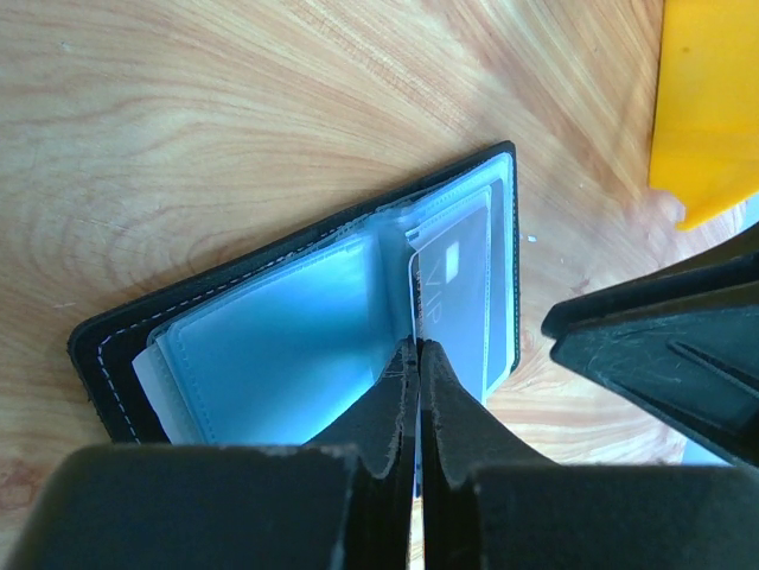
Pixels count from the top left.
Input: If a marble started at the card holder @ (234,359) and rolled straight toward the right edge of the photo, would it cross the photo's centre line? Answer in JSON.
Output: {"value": "yes"}
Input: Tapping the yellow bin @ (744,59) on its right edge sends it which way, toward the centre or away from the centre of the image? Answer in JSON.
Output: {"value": "toward the centre"}
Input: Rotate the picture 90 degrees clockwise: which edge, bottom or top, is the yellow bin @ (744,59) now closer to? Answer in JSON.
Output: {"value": "bottom"}
